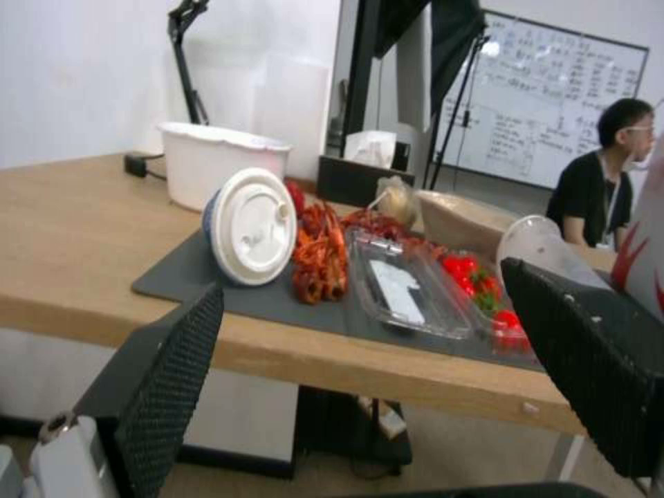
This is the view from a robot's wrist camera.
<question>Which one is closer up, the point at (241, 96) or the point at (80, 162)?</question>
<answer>point at (80, 162)</answer>
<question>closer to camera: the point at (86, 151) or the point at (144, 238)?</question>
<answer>point at (144, 238)</answer>
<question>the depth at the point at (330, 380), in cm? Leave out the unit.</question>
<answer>26</answer>
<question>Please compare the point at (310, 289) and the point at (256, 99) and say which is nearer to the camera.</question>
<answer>point at (310, 289)</answer>
